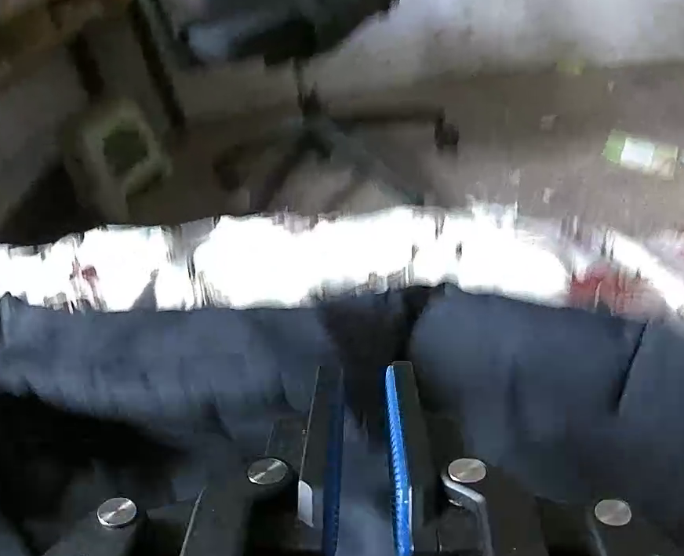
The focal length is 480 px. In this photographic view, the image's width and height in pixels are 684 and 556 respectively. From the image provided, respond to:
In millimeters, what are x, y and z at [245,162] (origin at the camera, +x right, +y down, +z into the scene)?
(-292, -344, 1403)

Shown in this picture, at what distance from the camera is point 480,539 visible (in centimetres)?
6.2

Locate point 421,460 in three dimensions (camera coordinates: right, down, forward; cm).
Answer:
(1.3, 3.1, 7.8)

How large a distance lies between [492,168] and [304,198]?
48.2cm

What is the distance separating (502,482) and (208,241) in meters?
0.360

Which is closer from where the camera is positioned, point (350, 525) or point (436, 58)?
point (350, 525)

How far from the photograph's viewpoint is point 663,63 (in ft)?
4.684

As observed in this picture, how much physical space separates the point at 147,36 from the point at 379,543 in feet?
6.225

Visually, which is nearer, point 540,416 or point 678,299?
point 540,416

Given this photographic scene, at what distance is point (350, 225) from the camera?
34.0 cm

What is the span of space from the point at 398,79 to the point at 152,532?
178.0 centimetres

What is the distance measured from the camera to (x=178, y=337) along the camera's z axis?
224 millimetres

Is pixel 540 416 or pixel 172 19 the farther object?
pixel 172 19

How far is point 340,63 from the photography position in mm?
1629

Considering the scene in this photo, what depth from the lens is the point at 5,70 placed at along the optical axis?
0.842 metres

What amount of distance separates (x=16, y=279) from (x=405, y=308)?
38.4 cm

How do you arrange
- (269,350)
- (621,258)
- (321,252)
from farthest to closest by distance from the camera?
1. (321,252)
2. (621,258)
3. (269,350)

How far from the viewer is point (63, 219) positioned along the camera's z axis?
1.405m

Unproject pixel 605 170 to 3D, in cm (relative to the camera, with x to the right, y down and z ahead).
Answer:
(65.2, -26.1, 105.0)

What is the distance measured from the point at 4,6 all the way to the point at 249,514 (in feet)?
5.669

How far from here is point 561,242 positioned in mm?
264

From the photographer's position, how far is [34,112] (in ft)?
4.506

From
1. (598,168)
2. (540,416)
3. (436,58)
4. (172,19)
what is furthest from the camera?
(436,58)
